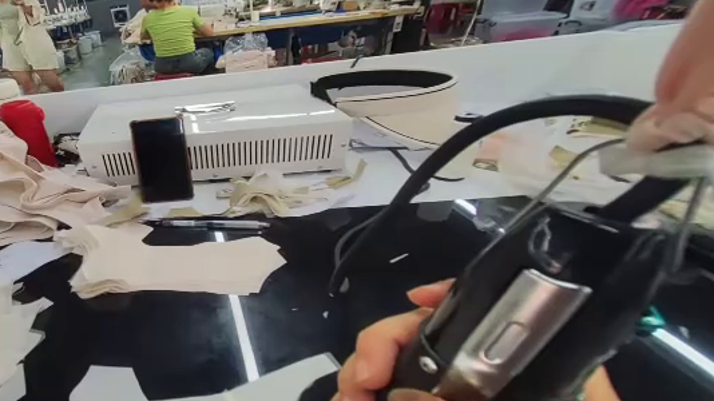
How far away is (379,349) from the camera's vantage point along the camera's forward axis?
17.7cm

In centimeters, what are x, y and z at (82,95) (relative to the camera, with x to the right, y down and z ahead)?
(-47.6, -27.3, 66.2)

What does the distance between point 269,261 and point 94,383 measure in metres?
0.23

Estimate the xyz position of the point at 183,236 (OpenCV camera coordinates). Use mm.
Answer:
(-187, 57, 465)

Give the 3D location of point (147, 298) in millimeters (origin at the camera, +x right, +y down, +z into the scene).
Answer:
(-189, 130, 373)

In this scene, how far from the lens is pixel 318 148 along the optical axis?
66.0cm

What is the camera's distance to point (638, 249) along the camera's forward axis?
136mm

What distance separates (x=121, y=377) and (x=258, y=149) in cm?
44.7

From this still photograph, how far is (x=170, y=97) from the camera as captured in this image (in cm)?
68.7

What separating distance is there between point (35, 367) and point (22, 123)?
0.49m

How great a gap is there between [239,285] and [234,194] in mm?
214

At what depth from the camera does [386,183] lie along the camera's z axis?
0.66m

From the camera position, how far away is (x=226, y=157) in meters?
0.61

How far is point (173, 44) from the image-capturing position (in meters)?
2.46

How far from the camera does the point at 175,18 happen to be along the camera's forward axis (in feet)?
8.00

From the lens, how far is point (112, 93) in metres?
0.68
